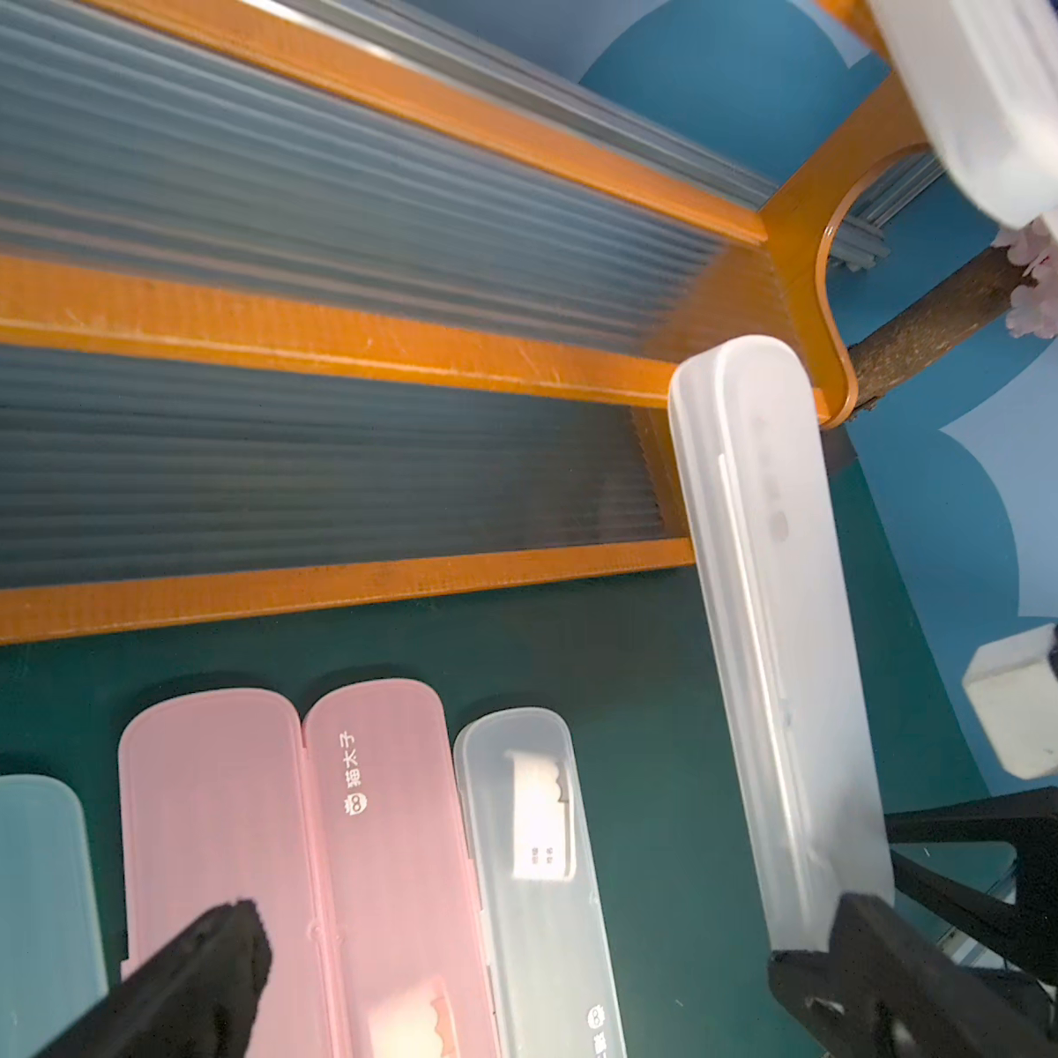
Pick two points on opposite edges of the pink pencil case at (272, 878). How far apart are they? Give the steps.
Actual size ≈ 15.3 cm
Endpoints: (126, 888), (471, 866)
Size in the image = √((471 − 126)² + (888 − 866)²) = 346 px
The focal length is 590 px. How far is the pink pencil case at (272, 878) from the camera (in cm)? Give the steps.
Depth = focal length × actual size ÷ size in the image = 590 × 15.3 ÷ 346 = 26.1 cm
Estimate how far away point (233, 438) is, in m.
0.315
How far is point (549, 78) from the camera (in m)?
0.427
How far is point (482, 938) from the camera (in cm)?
31.1
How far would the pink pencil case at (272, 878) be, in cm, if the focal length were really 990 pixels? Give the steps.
Depth = focal length × actual size ÷ size in the image = 990 × 15.3 ÷ 346 = 43.8 cm
